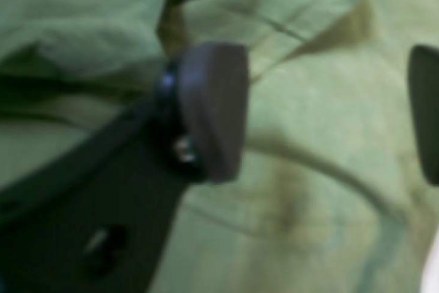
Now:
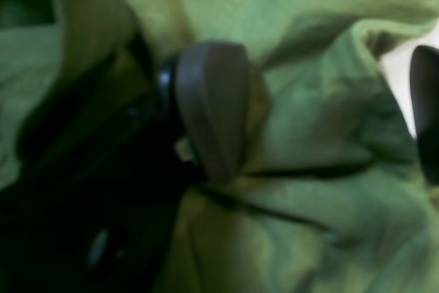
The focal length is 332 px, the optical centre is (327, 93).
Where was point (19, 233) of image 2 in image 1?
on the gripper
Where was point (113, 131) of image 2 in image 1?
on the gripper
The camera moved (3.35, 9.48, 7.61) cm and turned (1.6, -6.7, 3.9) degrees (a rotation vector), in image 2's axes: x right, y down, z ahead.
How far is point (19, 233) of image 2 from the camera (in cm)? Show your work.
Same point in image 1: it moves with the camera, so can't triangulate
Depth by eye ≈ 4.7 cm
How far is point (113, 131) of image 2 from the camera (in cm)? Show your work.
Same point in image 1: it moves with the camera, so can't triangulate
Depth by eye ≈ 7.0 cm
